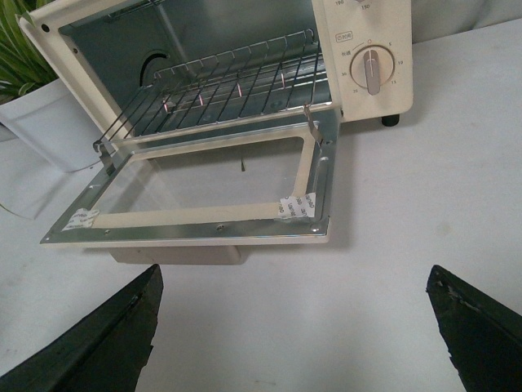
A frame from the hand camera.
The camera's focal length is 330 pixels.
For a loop over y counting up from 0 in top-left-origin pixel coordinates, which is reached first, the lowered door seen at (196, 224) or the knob seen at (371, 67)?
=> The knob
With x increasing rightward in the image, would sorting the list [the lowered door seen at (196, 224), the knob seen at (371, 67)] by descending x leave it unchanged?
=> No
In a top-to-bottom list of what's in the photo, would the knob seen at (371, 67) be placed ahead of the lowered door seen at (196, 224)?
=> Yes
To back away from the knob seen at (371, 67), should the gripper move toward the right or left side of the image?
=> Left
